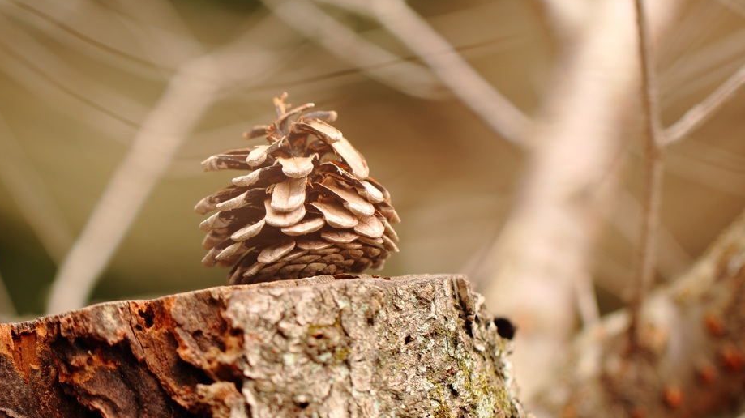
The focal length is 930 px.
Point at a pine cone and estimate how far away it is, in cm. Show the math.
Position in the image: (297, 204)
Opposite edges: (194, 209), (389, 198)
Apparent size = sqrt((389 - 194)**2 + (209 - 198)**2) = 195 px
Actual size ~ 5.0 cm
Distance = focal length * actual size / apparent size = 930 * 5.0 / 195 = 23.8 cm
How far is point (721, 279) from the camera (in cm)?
32.9
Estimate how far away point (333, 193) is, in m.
0.238
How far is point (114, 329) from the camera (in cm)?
22.3
